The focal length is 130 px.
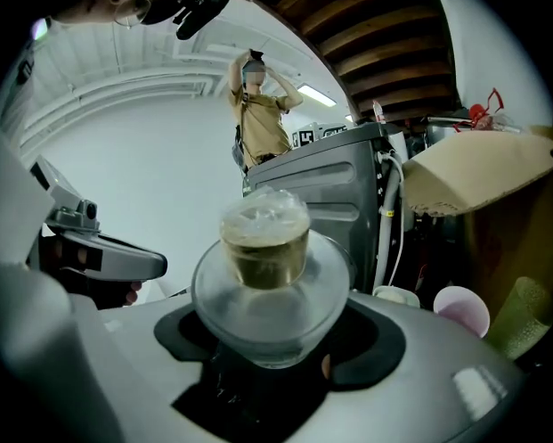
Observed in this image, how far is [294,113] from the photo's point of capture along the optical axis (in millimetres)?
2388

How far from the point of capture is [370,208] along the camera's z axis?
0.26 m

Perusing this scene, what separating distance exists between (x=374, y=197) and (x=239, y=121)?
2.850 ft

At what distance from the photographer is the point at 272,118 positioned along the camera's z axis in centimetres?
73.7

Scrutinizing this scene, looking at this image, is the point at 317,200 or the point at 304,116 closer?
the point at 317,200

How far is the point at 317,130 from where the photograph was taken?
405 mm

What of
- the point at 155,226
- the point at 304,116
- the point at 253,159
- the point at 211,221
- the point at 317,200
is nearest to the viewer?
the point at 317,200

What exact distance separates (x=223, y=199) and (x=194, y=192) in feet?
1.31

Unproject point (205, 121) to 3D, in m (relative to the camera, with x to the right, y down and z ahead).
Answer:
(-0.948, -1.338, 1.424)

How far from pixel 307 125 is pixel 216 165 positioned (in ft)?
5.23

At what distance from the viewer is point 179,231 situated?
140.7 cm

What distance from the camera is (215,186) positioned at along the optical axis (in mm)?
1651

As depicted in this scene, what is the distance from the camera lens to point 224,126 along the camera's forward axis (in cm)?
160.9

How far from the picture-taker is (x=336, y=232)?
35.4 cm

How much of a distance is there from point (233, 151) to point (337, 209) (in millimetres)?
913

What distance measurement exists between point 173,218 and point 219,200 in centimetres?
63.1

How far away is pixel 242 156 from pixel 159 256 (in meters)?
0.94

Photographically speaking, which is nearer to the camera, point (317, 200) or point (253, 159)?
point (317, 200)

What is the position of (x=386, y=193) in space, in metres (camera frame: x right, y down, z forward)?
(0.238, -0.060, 0.243)

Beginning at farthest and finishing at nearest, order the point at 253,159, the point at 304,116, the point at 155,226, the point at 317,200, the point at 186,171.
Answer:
the point at 304,116, the point at 186,171, the point at 155,226, the point at 253,159, the point at 317,200

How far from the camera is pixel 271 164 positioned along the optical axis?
0.45 meters

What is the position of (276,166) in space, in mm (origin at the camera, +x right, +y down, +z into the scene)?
(0, -188, 437)

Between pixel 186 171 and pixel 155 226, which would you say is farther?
pixel 186 171
